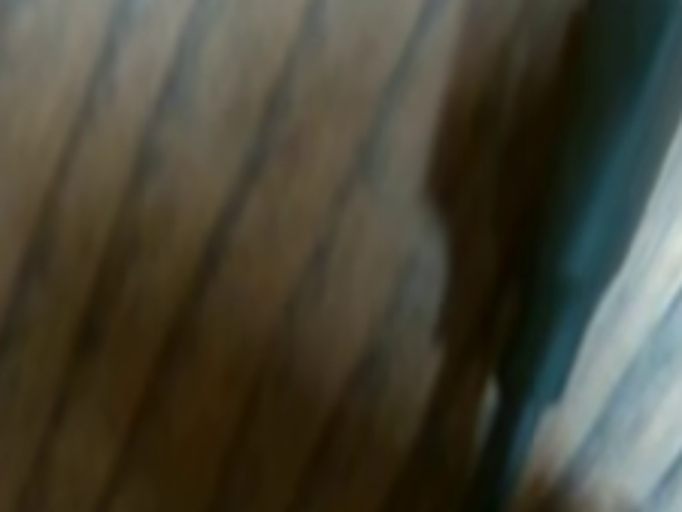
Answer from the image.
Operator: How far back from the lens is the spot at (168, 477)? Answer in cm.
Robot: 9.5 cm.
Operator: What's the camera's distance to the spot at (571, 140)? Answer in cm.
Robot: 8.1 cm.
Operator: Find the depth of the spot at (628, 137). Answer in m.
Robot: 0.079 m.
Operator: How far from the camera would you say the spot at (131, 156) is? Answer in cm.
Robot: 9.0 cm.
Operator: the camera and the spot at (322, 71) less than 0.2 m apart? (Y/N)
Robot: Y.
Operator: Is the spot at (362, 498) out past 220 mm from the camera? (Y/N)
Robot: N.
